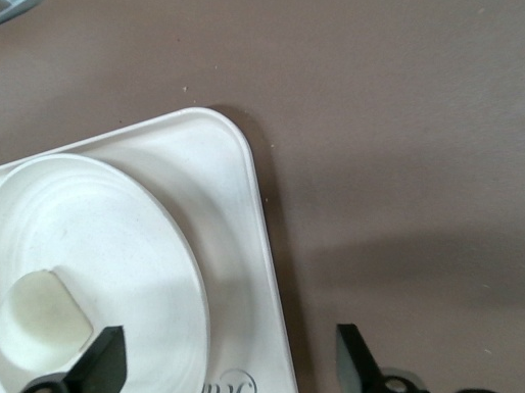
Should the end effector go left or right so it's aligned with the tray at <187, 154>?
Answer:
Left.
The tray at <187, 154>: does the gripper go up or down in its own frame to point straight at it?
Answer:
Up.
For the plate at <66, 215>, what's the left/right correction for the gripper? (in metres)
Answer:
Left 0.121 m.
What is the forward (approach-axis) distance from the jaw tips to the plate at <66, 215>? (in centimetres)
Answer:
11.7 cm.
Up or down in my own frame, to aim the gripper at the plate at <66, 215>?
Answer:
Up.
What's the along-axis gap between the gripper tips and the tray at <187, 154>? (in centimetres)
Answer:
7.9 cm.
